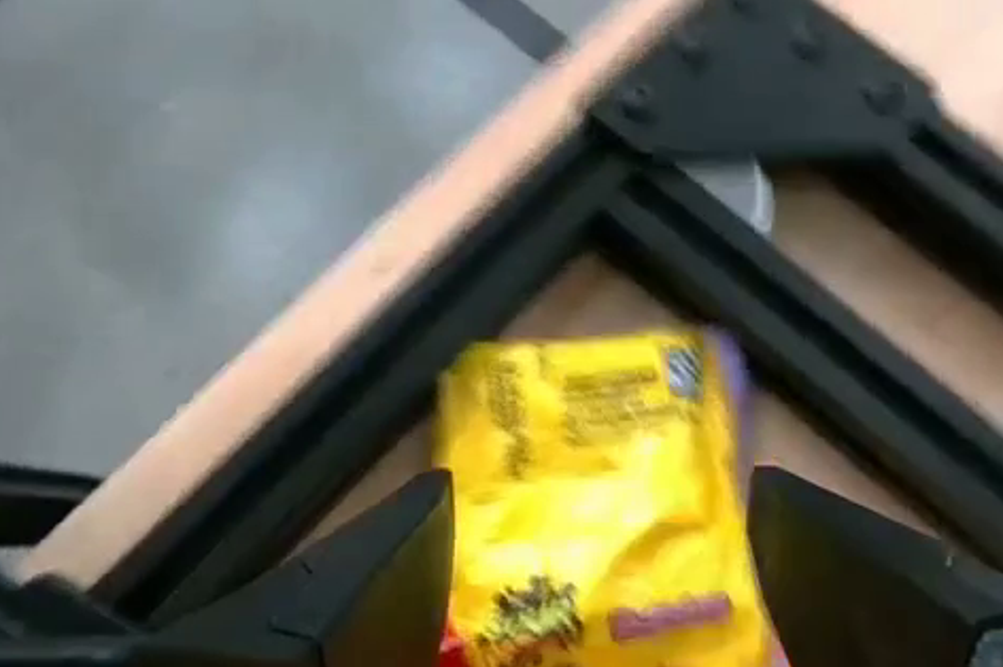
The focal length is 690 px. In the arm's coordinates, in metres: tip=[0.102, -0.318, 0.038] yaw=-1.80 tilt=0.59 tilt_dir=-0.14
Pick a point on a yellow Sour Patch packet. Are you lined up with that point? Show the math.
Yellow Sour Patch packet: pixel (606, 591)
Spot straight below the gripper: (606, 505)
Gap right in the image ≈ 0.000 m
Gap up in the image ≈ -0.017 m
Image right, in the arm's axes = (cos(yaw), sin(yaw)) = (cos(-1.80), sin(-1.80)) = (-0.227, -0.974)
Image up, in the arm's axes = (-sin(yaw), cos(yaw)) = (0.974, -0.227)
Move = gap right * image right + gap up * image up = 0.000 * (-0.227, -0.974) + (-0.017) * (0.974, -0.227) = (-0.017, 0.004) m
Target = tip + move = (0.102, -0.318) + (-0.017, 0.004) = (0.085, -0.314) m
Distance to move = sqrt((-0.017)^2 + 0.004^2) = 0.017 m
Lined up (within 0.02 m)? 0.017 < 0.02, so yes
